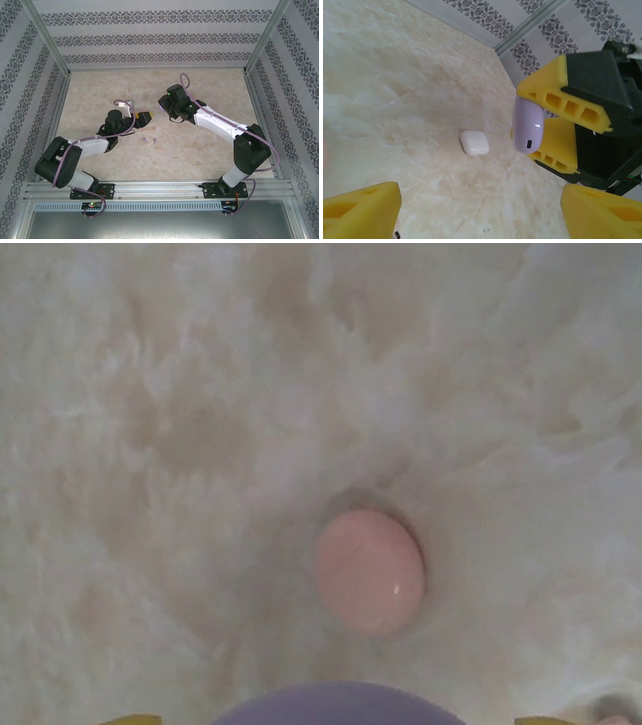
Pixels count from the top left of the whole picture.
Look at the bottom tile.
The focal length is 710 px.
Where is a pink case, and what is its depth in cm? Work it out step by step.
Position in the image: (369, 569)
Edges: (369, 509), (369, 636)
Apparent size = 636 − 509 = 127 px
Physical size ≈ 4.9 cm
Distance = focal length × physical size / apparent size = 710 × 4.9 / 127 = 27.4 cm
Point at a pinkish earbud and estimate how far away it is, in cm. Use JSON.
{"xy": [621, 718], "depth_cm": 22.3}
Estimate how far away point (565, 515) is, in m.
0.23
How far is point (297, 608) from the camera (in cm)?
32.3
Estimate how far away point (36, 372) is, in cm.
47.5
